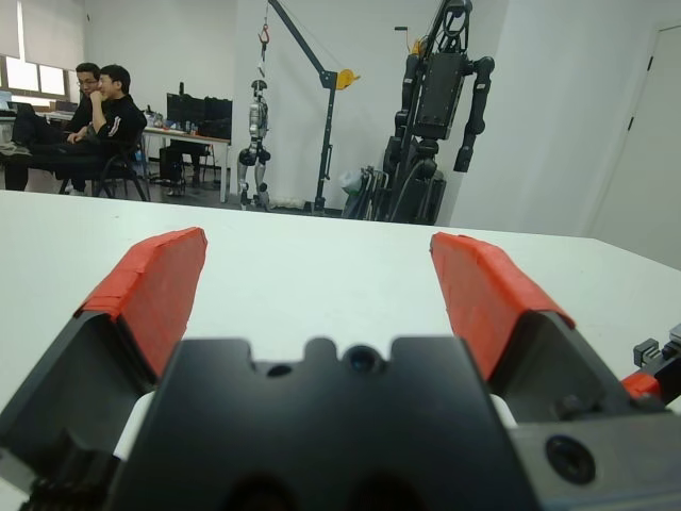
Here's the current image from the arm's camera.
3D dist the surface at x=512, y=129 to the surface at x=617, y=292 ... 10.2 feet.
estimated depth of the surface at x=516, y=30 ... 8.9 feet.
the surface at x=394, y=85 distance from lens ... 11.0 feet.
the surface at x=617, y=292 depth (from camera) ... 1.7 feet.
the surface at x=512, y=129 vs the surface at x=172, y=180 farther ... The surface at x=172, y=180.
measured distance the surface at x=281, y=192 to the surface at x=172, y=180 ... 5.2 feet.
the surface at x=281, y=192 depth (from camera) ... 12.3 feet.
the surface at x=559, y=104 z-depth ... 9.5 feet.
